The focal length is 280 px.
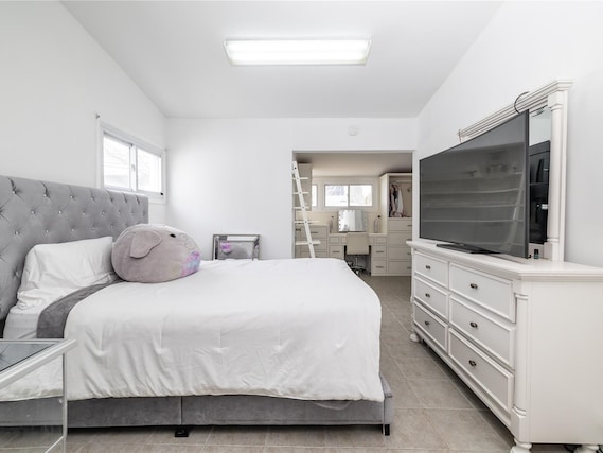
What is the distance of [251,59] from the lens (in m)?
2.25

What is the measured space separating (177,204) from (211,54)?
1951 mm

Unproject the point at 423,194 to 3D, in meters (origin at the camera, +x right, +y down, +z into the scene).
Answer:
(1.05, -0.28, 2.45)

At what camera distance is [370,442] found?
130 centimetres

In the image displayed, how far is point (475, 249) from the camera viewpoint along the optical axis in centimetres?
180

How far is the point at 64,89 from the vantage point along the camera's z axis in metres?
1.85

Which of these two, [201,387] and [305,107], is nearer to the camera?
[201,387]

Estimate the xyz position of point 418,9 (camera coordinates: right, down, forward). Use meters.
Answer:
(0.74, -1.39, 1.81)

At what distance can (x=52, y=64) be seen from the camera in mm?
1745

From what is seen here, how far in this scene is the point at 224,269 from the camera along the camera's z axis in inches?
80.6

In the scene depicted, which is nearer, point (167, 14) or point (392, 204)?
point (167, 14)

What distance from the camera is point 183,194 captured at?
3.61m

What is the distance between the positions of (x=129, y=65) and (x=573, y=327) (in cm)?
345

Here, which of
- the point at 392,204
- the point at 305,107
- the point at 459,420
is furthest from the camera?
the point at 392,204

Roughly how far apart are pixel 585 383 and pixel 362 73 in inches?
99.4

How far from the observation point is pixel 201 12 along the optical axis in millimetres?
1834

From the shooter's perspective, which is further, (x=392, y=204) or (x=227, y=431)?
(x=392, y=204)

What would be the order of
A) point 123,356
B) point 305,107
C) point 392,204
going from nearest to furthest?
point 123,356 → point 305,107 → point 392,204

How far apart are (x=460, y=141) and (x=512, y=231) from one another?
1.32 meters

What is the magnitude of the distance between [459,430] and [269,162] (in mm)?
3110

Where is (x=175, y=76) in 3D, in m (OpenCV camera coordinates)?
(-1.19, -1.41, 2.62)

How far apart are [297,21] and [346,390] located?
7.28ft

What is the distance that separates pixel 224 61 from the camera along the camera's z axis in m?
2.36
